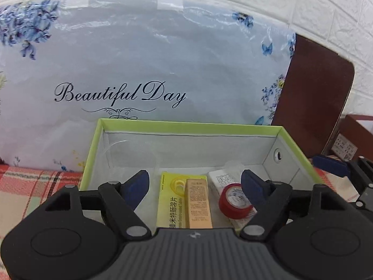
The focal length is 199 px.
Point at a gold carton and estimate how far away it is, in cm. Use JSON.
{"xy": [197, 203], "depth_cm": 20.7}
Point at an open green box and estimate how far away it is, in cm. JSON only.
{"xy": [187, 128], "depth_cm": 27.0}
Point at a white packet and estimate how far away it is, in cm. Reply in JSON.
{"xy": [224, 180], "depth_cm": 28.2}
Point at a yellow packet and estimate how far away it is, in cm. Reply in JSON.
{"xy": [171, 200], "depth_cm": 23.9}
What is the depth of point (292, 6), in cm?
24.0
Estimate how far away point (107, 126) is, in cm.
24.5
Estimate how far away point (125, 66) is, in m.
0.21
